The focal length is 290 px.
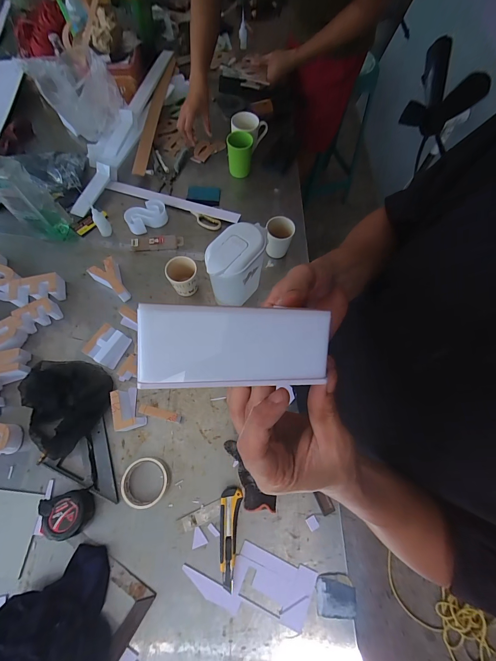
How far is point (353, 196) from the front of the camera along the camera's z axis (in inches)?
72.12

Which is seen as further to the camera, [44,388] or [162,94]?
[162,94]

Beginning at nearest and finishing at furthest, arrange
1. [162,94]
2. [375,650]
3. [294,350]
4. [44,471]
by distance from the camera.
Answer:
[294,350], [44,471], [162,94], [375,650]

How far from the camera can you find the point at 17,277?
2.408ft

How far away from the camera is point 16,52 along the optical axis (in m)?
1.109

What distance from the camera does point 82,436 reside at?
598mm

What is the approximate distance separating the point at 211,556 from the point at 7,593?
37.3 cm

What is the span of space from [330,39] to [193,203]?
0.621 m

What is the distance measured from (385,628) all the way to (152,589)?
1171 millimetres

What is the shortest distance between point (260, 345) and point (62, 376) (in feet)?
2.158

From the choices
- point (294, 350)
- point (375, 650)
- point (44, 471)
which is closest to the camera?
point (294, 350)

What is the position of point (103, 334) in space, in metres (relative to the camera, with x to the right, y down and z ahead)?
(-0.335, 0.010, 0.661)

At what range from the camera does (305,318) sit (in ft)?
0.549

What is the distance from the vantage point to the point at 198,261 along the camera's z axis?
798 millimetres

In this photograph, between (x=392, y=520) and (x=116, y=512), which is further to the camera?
(x=116, y=512)

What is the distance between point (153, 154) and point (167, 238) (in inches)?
13.80

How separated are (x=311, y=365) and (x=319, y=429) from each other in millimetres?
52

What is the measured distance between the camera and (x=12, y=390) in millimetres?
672

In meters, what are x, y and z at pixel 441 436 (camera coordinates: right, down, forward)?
(0.163, 0.090, 0.241)

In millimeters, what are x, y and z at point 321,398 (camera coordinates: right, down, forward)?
(48, 44, 186)

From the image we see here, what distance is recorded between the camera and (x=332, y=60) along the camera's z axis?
0.896m

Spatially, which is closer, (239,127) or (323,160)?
(239,127)

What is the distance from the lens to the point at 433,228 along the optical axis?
0.948ft
